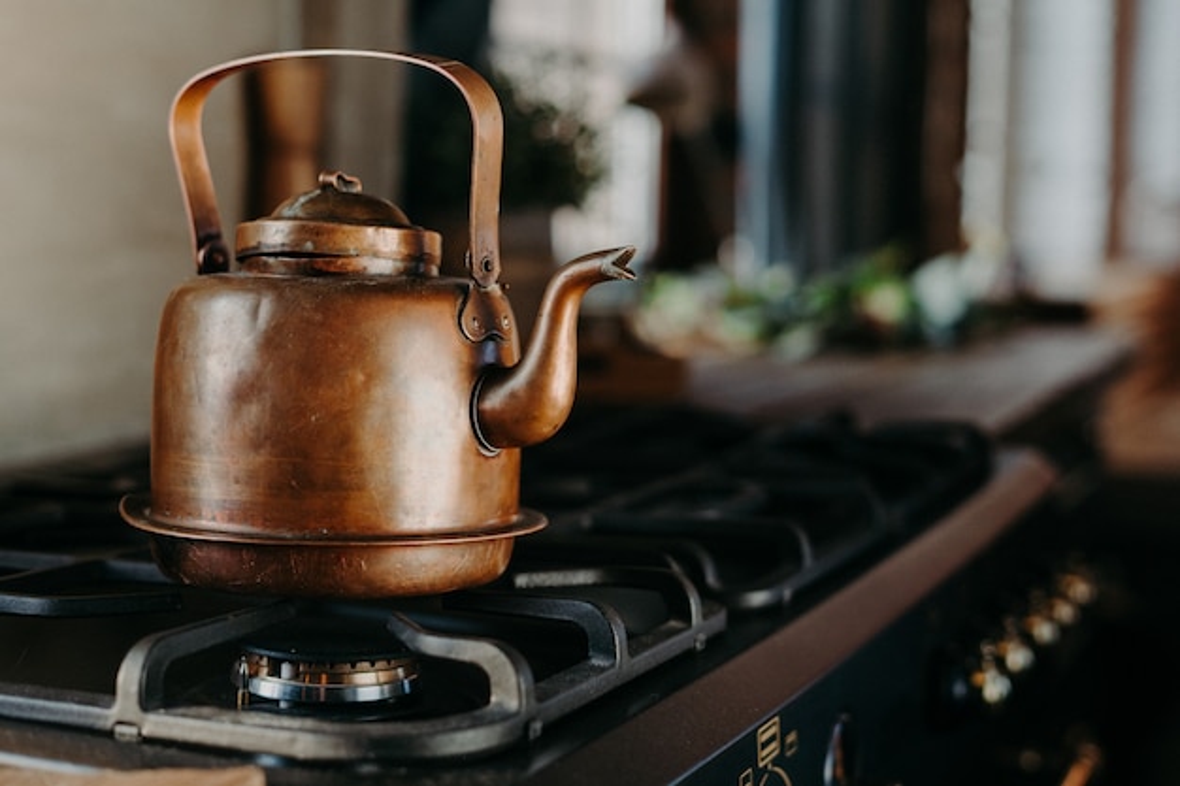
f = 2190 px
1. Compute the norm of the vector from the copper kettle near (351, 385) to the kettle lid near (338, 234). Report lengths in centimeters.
8.6 centimeters
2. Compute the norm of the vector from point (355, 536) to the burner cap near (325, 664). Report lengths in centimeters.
6.9 centimeters
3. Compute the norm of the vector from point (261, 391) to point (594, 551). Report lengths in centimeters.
33.4 centimeters
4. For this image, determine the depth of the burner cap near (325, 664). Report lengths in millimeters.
1079 millimeters
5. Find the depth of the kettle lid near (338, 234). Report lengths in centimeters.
114.5 centimeters
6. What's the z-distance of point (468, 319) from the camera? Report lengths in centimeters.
115.5 centimeters
